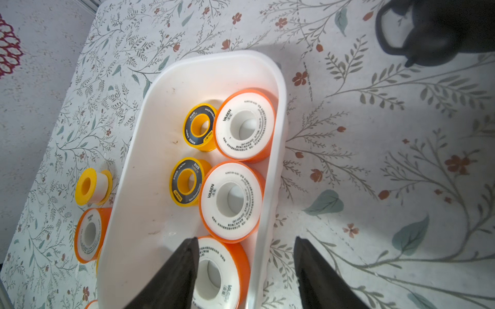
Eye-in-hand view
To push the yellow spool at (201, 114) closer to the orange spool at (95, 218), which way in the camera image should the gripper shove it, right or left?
Left
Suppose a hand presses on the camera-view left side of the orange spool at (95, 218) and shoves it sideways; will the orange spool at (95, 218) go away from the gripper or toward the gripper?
Toward the gripper
